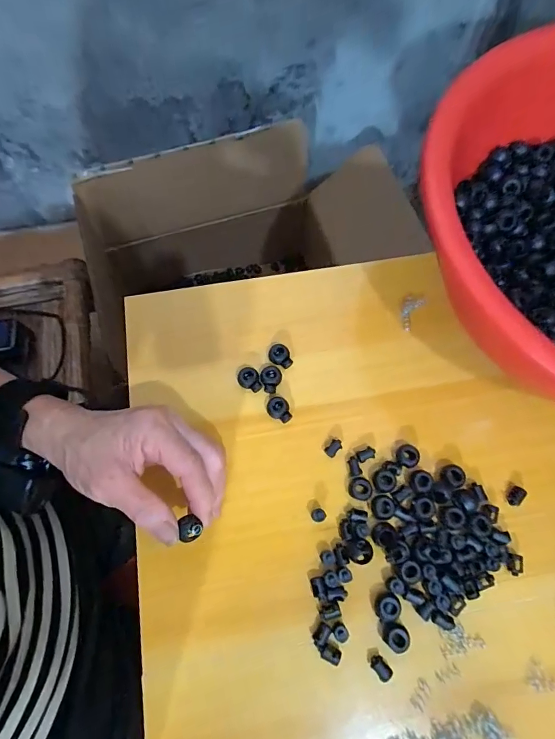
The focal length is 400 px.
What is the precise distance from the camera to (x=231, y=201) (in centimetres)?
76.6

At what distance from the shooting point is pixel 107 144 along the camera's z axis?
2.814 feet

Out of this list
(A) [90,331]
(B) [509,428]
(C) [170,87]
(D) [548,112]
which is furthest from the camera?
(C) [170,87]

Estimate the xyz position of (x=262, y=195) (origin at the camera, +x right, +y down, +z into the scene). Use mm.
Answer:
(-28, -328, 768)

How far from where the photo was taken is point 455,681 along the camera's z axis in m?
0.266

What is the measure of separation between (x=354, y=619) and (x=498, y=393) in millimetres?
210

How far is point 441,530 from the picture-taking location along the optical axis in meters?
0.293

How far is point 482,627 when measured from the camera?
0.278 meters

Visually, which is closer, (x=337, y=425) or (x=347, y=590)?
(x=347, y=590)

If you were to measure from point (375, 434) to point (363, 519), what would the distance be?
2.68 inches

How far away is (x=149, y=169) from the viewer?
67.1 centimetres

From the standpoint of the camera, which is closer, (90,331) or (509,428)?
(509,428)

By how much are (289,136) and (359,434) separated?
1.843 feet

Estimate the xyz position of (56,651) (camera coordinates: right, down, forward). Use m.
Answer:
(-0.171, 0.219, 0.303)

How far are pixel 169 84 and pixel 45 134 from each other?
275 millimetres

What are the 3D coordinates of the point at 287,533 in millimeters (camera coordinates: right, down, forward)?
(7, 123, 298)

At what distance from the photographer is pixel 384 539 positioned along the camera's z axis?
0.286 m

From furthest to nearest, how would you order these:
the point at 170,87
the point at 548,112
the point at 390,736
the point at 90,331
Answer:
the point at 170,87, the point at 90,331, the point at 548,112, the point at 390,736

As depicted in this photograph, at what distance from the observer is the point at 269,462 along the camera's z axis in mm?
318

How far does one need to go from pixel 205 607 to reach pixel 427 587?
0.157 m

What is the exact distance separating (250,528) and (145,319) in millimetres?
200

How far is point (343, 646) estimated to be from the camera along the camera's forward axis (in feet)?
0.889

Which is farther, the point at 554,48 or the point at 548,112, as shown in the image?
the point at 548,112
